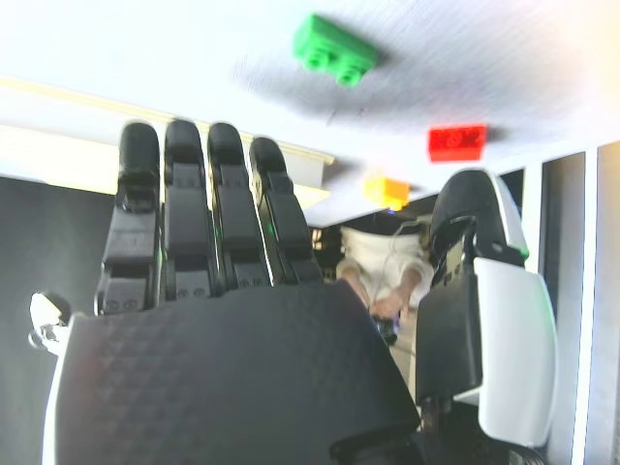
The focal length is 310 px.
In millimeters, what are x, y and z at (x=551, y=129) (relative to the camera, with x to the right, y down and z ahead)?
(137, -69, 171)

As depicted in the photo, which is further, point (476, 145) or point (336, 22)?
point (476, 145)

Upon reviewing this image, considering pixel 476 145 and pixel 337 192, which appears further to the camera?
pixel 337 192

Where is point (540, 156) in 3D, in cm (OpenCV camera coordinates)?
(15.6, -6.5, 20.6)

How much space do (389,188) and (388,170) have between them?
0.074 feet

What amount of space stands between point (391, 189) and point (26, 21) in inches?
10.22

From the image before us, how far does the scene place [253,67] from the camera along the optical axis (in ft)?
0.478

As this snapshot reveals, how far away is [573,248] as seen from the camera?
15.01 inches

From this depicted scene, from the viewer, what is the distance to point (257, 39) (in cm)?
12.6

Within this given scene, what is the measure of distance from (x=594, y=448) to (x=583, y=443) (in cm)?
1.2

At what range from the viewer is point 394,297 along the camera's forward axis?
1.450 m

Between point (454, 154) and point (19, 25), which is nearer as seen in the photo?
point (19, 25)

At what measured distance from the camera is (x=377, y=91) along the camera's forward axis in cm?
15.6

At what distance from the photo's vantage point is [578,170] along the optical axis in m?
0.377

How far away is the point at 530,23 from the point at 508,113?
64 mm

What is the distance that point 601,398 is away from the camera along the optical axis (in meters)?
0.356

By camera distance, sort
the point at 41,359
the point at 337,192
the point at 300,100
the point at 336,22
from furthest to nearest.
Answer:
1. the point at 41,359
2. the point at 337,192
3. the point at 300,100
4. the point at 336,22

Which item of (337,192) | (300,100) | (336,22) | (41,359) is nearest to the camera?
(336,22)

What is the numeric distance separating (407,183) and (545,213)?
0.869ft

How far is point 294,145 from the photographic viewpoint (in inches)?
9.24

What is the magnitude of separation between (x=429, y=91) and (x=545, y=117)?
0.069 metres

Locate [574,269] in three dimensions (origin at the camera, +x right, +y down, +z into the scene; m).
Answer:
(0.333, 0.025, 0.379)

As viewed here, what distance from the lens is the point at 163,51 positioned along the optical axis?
0.139 meters
